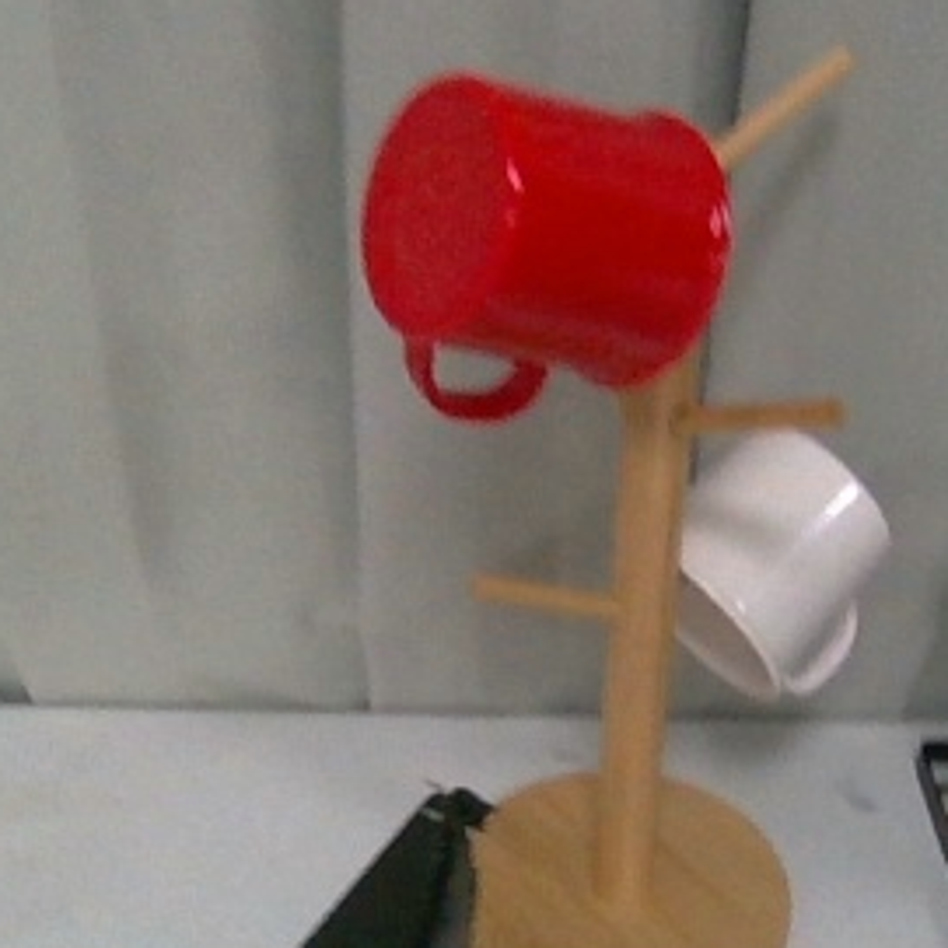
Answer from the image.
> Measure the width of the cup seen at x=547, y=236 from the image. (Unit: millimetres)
89 mm, roughly.
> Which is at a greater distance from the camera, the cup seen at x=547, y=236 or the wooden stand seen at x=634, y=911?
That would be the wooden stand.
